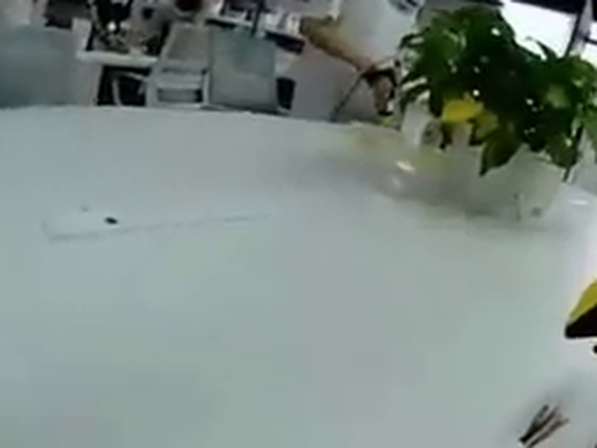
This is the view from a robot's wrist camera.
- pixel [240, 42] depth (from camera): 247 centimeters
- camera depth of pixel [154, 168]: 56 centimeters
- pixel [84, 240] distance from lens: 34 centimeters
